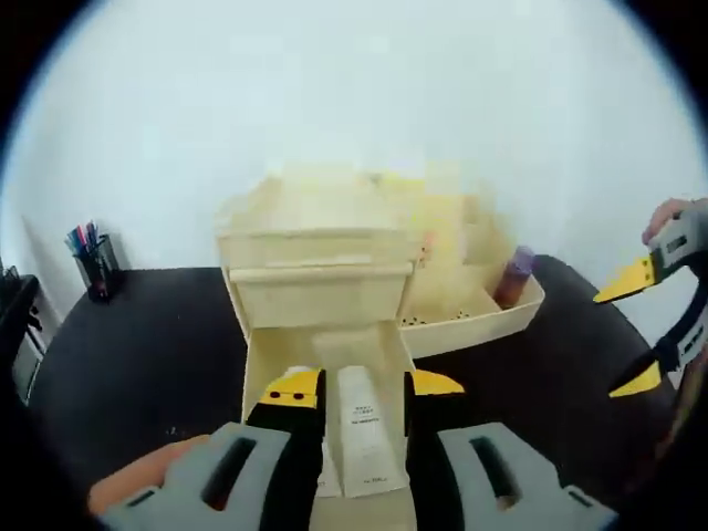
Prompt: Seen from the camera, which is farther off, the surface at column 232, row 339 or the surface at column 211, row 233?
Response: surface at column 211, row 233

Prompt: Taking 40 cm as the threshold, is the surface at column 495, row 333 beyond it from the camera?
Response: no

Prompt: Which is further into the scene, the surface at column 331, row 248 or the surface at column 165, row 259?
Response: surface at column 165, row 259

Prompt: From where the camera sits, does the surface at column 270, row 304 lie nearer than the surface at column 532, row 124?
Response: yes

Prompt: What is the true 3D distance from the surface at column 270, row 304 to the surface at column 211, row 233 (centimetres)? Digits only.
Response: 25.0

